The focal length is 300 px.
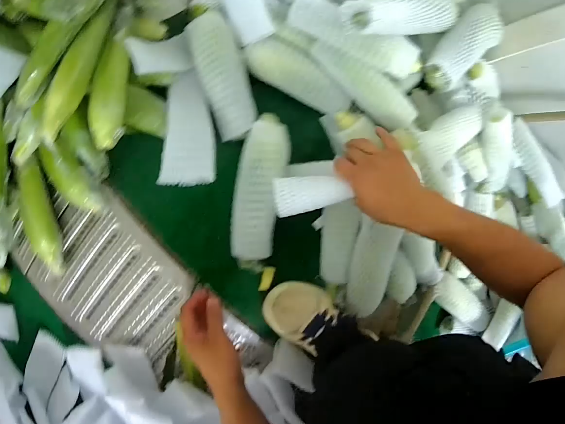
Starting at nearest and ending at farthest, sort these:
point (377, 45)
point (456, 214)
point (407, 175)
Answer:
point (456, 214) < point (407, 175) < point (377, 45)

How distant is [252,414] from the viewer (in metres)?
0.31

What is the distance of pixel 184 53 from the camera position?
1.346 feet

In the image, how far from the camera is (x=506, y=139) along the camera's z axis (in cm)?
44.1

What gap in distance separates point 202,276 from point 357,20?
17.96 inches

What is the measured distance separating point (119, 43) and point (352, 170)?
370 millimetres

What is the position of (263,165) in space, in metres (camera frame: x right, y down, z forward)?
(-0.029, -0.070, 0.443)

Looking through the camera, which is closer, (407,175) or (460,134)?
(407,175)

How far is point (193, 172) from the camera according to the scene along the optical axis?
1.262 ft

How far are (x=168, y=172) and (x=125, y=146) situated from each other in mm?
158

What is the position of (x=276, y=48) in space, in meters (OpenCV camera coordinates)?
(-0.020, -0.264, 0.436)

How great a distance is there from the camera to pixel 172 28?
0.40m

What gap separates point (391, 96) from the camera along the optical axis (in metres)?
0.43

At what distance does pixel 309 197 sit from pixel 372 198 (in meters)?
0.09

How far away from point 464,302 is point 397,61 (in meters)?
0.53

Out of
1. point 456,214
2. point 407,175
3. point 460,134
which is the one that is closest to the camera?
point 456,214

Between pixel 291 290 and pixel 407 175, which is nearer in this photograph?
pixel 407 175

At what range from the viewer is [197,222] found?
19.28 inches

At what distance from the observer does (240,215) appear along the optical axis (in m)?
0.45

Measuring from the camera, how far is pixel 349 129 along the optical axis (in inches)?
18.23

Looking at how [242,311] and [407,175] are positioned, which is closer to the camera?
[407,175]

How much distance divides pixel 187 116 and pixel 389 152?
0.29 metres

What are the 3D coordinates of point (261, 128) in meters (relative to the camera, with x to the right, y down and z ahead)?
(-0.034, -0.126, 0.442)
